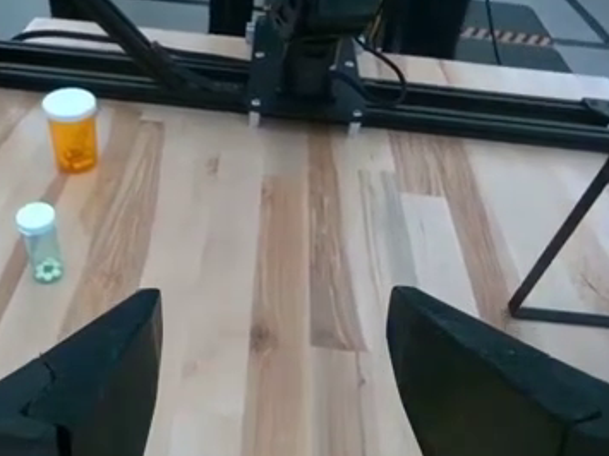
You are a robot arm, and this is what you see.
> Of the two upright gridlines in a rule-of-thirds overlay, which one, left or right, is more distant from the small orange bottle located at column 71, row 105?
right
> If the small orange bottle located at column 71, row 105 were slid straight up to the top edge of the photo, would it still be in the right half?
no
